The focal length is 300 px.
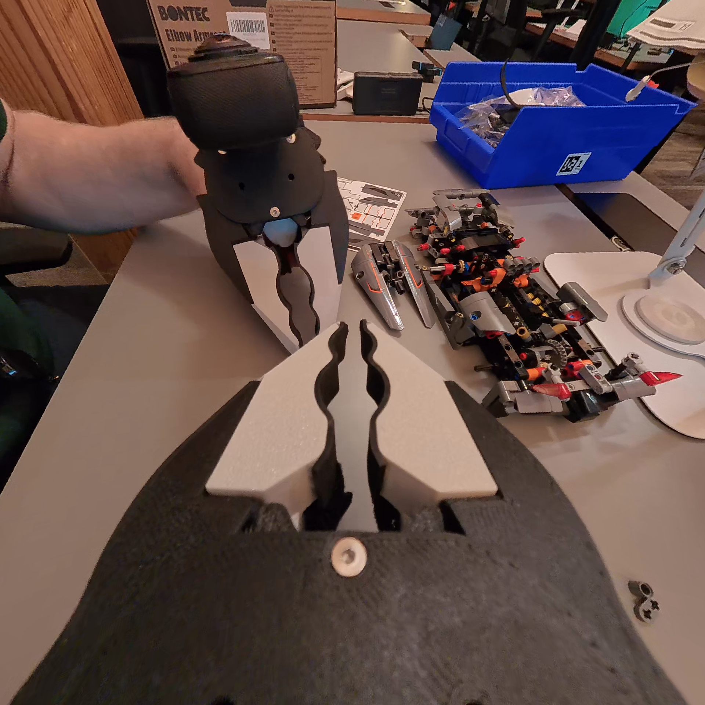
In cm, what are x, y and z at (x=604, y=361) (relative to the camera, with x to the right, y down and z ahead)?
(22.8, 0.8, 26.8)

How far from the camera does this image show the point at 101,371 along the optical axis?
233 millimetres

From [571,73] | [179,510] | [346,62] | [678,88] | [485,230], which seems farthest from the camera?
[678,88]

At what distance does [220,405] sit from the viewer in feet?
0.732

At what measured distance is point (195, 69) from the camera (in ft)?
0.319

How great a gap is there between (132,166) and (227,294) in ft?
0.408

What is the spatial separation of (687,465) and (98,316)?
1.603 ft

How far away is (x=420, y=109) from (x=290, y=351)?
653 mm

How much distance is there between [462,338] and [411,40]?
1528 mm

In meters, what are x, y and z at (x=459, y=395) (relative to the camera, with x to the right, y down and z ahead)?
(0.032, 0.013, 0.090)

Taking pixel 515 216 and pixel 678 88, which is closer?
pixel 515 216

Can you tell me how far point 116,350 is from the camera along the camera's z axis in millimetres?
245

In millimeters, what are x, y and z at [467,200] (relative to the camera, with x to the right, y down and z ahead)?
(145, -191, 371)

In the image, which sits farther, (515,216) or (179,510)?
(515,216)

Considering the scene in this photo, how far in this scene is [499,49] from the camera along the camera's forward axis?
1961mm

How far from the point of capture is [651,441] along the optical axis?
8.87 inches

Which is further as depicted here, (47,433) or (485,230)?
(485,230)

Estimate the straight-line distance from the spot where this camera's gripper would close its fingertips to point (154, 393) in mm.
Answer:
174

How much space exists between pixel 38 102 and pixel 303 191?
0.571 m

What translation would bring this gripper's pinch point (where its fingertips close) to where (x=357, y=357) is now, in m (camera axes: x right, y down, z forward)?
(0.003, 0.019, 0.104)

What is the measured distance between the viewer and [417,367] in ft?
0.333

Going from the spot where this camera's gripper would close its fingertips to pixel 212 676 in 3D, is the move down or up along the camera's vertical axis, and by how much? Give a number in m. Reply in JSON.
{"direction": "down", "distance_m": 0.056}

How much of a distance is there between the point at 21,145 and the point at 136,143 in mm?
113

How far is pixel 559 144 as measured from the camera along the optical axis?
0.408 m

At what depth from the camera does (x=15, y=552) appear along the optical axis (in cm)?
16.5

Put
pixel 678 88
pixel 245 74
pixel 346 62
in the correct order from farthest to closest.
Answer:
pixel 678 88
pixel 346 62
pixel 245 74

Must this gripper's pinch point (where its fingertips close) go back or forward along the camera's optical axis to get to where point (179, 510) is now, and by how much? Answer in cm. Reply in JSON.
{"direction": "back", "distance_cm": 9.3}
